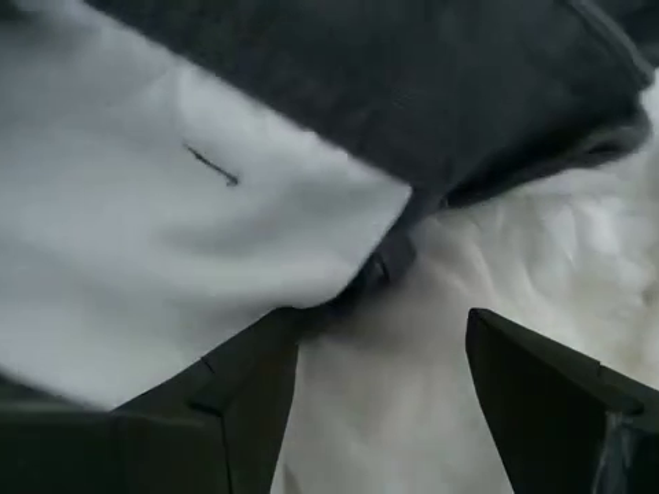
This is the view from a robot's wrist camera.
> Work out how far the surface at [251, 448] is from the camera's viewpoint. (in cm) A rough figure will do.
7 centimeters
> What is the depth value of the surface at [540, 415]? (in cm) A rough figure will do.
7 centimeters
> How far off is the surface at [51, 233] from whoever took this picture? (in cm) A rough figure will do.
10 centimeters
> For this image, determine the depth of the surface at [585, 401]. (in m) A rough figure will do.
0.06 meters
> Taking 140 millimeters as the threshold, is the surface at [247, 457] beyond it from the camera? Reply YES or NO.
NO
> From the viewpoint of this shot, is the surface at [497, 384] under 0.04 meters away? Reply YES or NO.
NO
